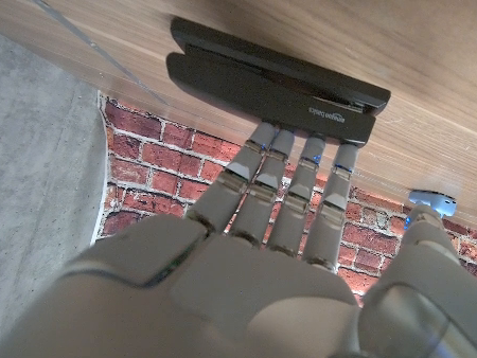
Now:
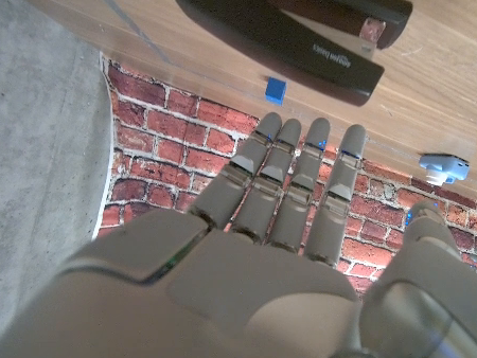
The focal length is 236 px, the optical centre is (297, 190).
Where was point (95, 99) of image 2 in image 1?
[91, 134]
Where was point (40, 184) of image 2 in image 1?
[30, 222]
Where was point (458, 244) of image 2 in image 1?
hidden
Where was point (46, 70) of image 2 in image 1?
[43, 111]
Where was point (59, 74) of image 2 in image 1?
[57, 114]
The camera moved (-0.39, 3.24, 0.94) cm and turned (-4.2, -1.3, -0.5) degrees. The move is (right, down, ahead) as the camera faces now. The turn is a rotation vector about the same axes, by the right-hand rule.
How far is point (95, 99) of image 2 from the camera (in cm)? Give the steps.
In image 1: (91, 134)
Lens distortion: small, but non-square pixels can throw off triangulation
Depth by eye ≈ 60.3 cm
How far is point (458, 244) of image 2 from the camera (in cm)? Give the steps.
In image 1: hidden, so can't triangulate
Depth by eye ≈ 83.8 cm
